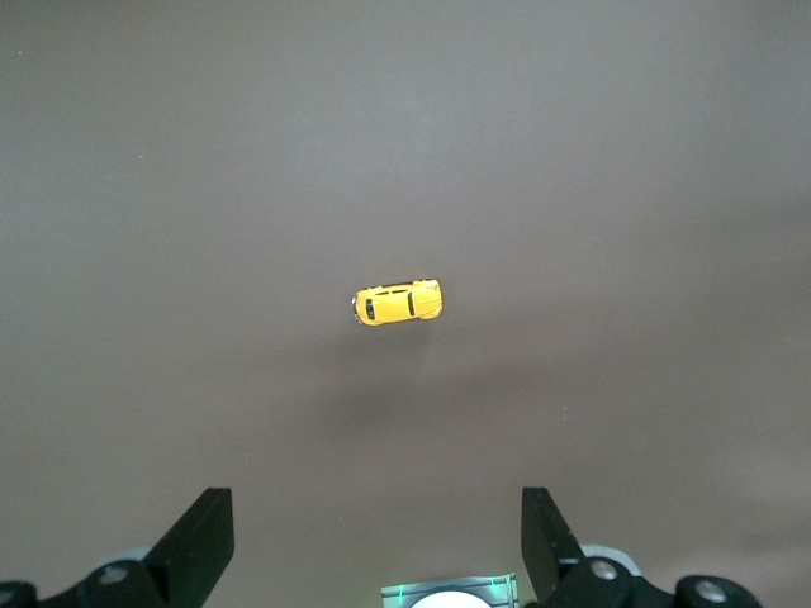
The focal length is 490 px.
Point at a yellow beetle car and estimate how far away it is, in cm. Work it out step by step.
Location: (382, 304)
Edge pixels: (352, 308), (442, 297)
Size in pixels = √((442 − 352)² + (308 − 297)²) = 91 px
Real size ≈ 11.0 cm
Depth = focal length × real size ÷ size in pixels = 490 × 11.0 ÷ 91 = 59.2 cm
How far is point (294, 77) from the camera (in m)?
0.565
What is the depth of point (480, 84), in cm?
56.5
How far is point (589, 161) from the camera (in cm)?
58.3
